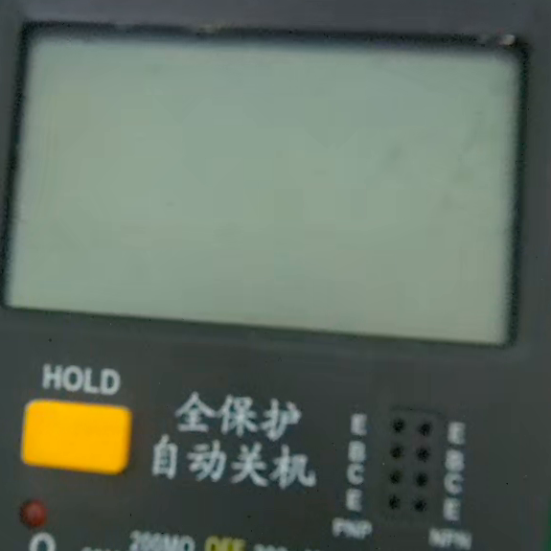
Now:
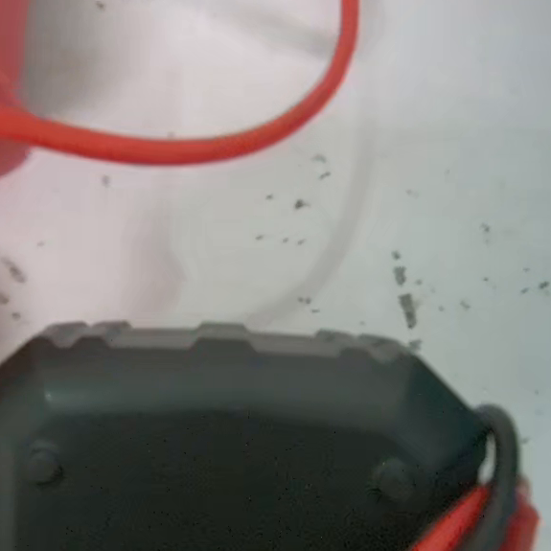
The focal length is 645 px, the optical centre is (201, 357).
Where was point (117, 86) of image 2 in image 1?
out of view
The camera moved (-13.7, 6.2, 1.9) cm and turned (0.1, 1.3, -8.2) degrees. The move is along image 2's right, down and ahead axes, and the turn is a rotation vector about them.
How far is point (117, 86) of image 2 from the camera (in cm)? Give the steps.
Same point in image 1: out of view, so can't triangulate
Estimated depth ≈ 13.1 cm
